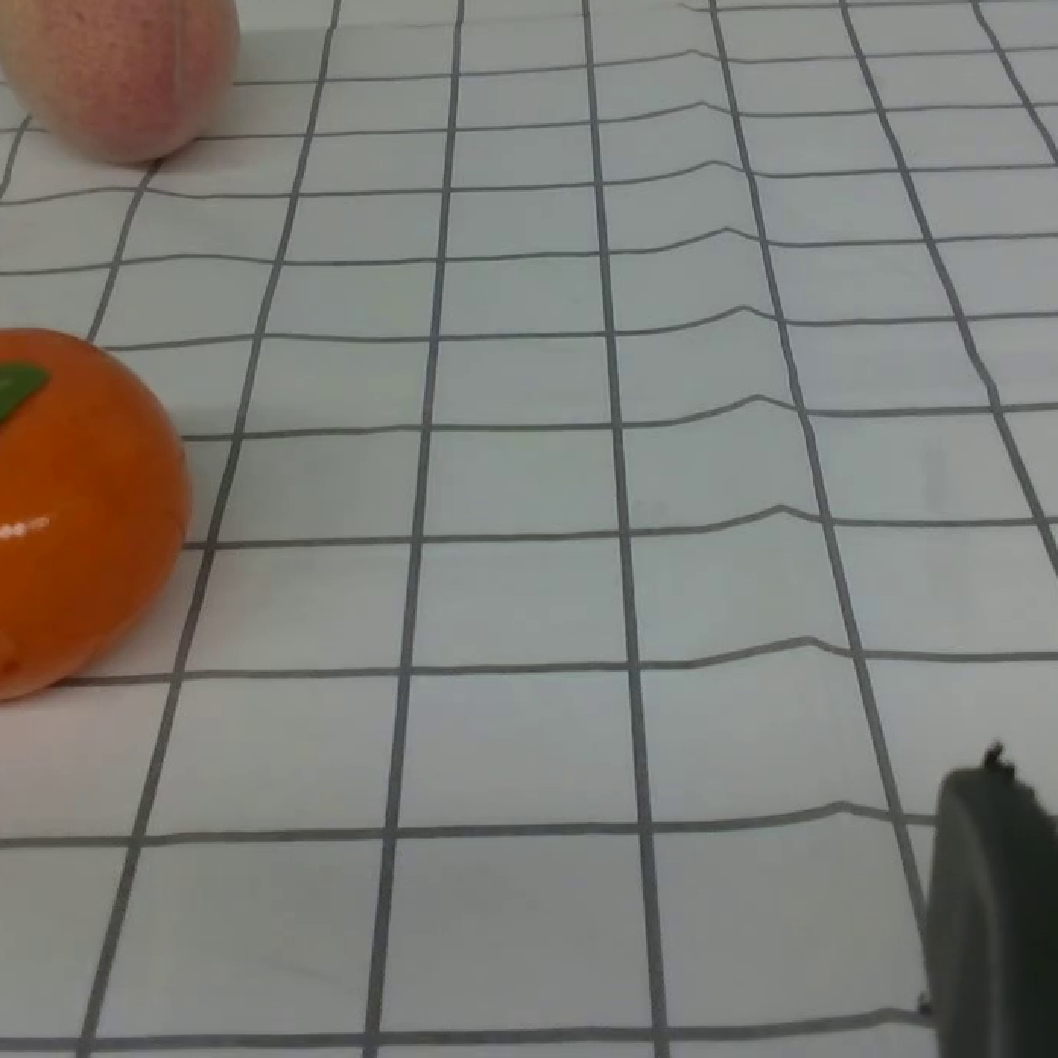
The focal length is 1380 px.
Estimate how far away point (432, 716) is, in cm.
27.3
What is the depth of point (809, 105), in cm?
45.1
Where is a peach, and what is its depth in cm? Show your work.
Position in the image: (114, 34)
Edges: (0, 63), (236, 63)
Span in pixels = 236 - 0 = 236 px
Physical span: about 6.8 cm
Depth = focal length * physical span / span in pixels = 1380 * 6.8 / 236 = 39.8 cm
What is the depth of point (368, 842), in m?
0.252
